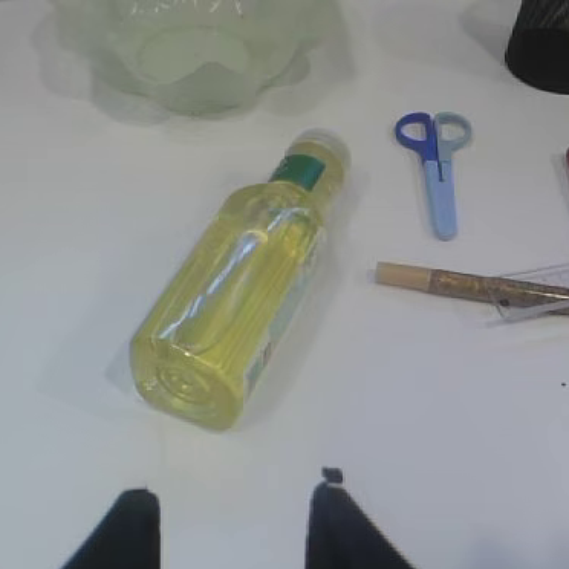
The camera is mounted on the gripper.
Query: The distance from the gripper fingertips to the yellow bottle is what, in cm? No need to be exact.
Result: 26 cm
